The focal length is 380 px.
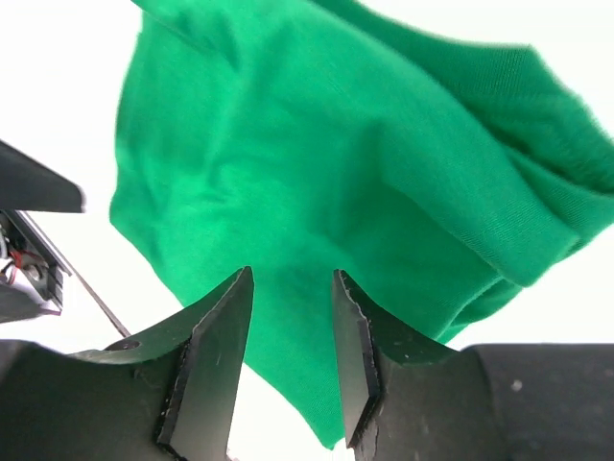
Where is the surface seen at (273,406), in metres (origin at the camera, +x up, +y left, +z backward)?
(-0.123, 0.024, -0.270)

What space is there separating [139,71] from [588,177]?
0.717 feet

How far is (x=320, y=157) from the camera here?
157 millimetres

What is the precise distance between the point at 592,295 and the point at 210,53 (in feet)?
0.62

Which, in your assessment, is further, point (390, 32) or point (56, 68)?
point (56, 68)

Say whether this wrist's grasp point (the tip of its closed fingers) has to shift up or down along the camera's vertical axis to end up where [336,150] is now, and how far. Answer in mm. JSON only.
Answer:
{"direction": "up", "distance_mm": 51}

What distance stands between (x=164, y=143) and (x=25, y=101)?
0.745 feet

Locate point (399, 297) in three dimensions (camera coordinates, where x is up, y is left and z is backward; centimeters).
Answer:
(-2.5, -3.8, -15.5)

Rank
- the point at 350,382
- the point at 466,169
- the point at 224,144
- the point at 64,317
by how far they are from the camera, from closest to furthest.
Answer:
the point at 350,382
the point at 466,169
the point at 224,144
the point at 64,317

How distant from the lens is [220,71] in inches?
6.89

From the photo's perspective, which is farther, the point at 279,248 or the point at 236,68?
the point at 279,248

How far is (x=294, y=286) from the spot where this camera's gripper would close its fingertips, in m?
0.04

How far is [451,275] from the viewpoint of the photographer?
0.463 feet

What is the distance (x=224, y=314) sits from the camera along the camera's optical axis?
102 mm

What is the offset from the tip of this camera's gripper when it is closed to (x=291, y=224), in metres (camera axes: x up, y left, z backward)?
(0.022, 0.001, -0.029)

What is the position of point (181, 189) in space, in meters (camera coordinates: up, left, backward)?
(0.027, 0.073, -0.219)

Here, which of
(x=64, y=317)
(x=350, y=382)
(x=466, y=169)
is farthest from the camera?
(x=64, y=317)

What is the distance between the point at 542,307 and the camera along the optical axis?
5.98 inches

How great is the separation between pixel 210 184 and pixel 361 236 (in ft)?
0.29

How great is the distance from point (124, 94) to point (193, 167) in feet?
0.22

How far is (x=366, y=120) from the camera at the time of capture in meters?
0.14

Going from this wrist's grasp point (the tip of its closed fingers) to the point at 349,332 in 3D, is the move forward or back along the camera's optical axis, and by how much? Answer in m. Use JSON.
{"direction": "back", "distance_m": 0.050}

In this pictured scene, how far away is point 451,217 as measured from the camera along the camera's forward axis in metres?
0.12

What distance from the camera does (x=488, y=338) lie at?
168mm

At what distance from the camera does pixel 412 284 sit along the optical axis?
15.1cm

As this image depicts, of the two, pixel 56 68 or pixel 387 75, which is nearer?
pixel 387 75

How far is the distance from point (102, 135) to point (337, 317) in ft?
0.83
